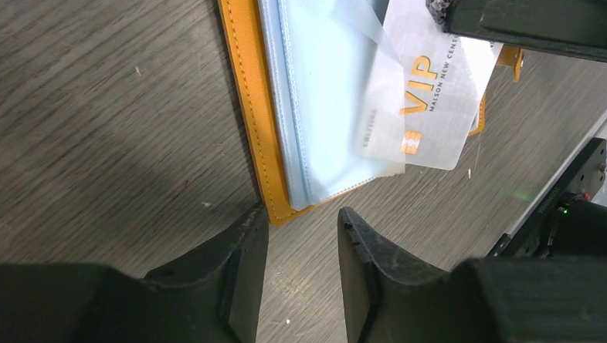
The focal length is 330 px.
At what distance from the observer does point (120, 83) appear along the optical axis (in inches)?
4.27

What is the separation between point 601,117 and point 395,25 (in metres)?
0.334

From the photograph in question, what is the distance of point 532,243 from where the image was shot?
30.7 cm

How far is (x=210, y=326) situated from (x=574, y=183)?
0.384m

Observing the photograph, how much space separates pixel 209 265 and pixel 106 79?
0.071 meters

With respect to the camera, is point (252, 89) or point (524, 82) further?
point (524, 82)

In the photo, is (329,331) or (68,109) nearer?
(68,109)

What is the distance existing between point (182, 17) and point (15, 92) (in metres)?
0.054

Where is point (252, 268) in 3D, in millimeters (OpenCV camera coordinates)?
(-16, 30, 104)

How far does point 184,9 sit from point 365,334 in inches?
4.44

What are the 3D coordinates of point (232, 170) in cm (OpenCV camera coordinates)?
(-2.9, 0.0, 13.8)

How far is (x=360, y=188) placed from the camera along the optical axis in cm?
18.1

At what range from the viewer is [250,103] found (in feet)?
0.429

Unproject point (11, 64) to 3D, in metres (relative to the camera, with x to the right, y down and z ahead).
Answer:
(-0.082, -0.030, 0.093)

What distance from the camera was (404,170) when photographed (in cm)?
17.7

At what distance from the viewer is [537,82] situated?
0.250 metres

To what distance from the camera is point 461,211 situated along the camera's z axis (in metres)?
0.243

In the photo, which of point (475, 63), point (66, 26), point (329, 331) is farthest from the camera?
point (329, 331)

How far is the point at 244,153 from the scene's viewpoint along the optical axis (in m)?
0.139

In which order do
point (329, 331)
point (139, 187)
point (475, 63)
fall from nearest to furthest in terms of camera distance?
point (139, 187) < point (475, 63) < point (329, 331)

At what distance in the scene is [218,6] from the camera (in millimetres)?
117

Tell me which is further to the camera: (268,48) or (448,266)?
(448,266)

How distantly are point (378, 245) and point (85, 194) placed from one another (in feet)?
0.319
